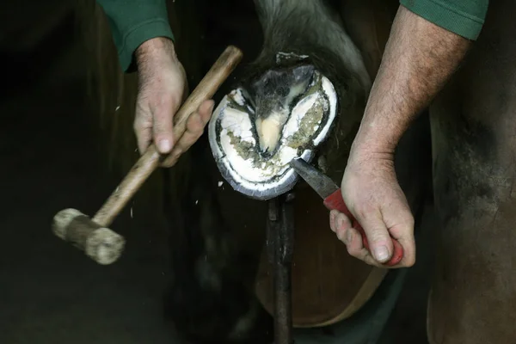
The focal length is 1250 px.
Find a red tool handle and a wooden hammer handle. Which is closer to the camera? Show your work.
Red tool handle: at (342, 208), depth ≈ 145.3 cm
Wooden hammer handle: at (179, 130), depth ≈ 160.2 cm
Depths: 145.3 < 160.2
Closer: red tool handle
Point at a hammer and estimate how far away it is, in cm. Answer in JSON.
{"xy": [136, 176], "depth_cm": 156.3}
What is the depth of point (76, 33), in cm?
191.4
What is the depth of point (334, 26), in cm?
170.8
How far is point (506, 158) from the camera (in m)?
1.544
